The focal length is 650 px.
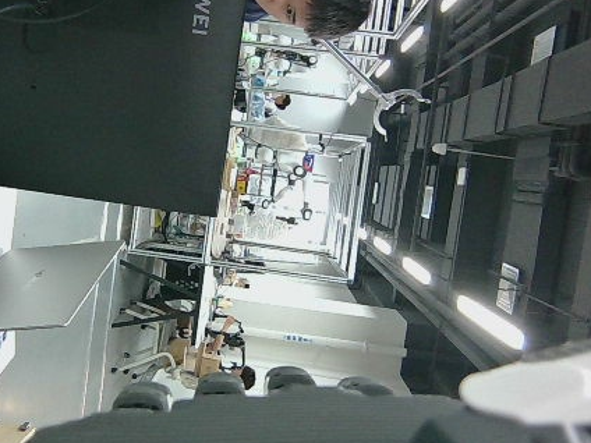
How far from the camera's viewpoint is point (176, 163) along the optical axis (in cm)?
78.1

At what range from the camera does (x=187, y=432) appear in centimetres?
10.5

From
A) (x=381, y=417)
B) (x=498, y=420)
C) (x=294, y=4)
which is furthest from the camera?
(x=294, y=4)

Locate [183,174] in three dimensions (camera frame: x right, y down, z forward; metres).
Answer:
(-0.137, -0.057, 0.784)

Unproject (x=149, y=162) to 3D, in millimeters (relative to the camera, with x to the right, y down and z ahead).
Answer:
(-179, -73, 781)

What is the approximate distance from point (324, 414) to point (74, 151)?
73.7cm

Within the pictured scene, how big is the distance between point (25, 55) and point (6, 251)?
1.226 feet

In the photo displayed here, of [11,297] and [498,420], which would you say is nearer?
[498,420]

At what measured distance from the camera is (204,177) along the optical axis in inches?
30.87

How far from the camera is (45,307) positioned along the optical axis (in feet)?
2.715

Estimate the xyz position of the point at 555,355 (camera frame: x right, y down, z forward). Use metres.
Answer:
(0.040, 0.021, 0.104)

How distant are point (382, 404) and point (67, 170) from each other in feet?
2.427

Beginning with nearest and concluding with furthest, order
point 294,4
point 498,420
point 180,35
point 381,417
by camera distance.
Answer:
1. point 498,420
2. point 381,417
3. point 180,35
4. point 294,4

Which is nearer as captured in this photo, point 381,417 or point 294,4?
point 381,417

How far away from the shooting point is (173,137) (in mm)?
775

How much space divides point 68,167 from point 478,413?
76.8 cm

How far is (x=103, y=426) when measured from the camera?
0.106 meters

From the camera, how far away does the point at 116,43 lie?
29.82 inches

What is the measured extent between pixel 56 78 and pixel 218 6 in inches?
8.50

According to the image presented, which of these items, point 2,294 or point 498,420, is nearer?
point 498,420

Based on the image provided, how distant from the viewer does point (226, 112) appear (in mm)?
771

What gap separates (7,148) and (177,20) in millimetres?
269

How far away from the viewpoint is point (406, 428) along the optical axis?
0.353ft
